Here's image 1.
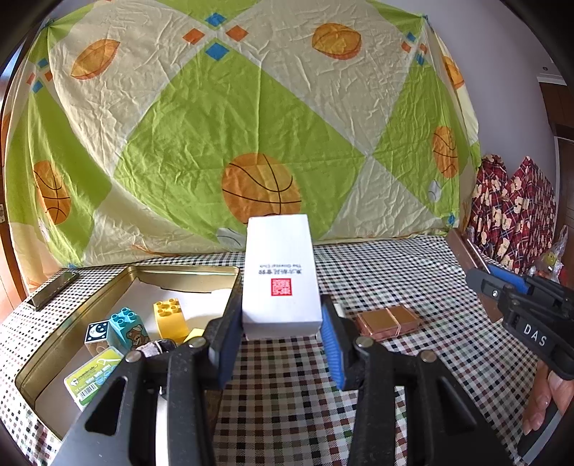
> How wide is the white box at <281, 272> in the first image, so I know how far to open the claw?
Around 4 cm across.
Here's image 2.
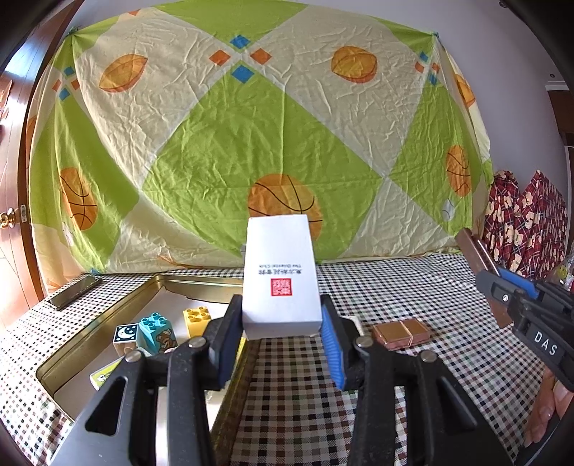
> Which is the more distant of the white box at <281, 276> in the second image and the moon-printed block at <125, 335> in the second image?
That's the moon-printed block.
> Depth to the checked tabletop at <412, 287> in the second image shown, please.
I'd say 38 cm.
